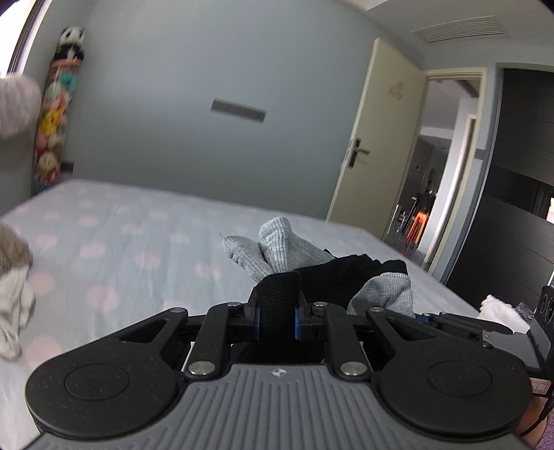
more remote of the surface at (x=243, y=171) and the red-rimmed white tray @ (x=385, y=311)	Not in view.
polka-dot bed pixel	(x=138, y=242)
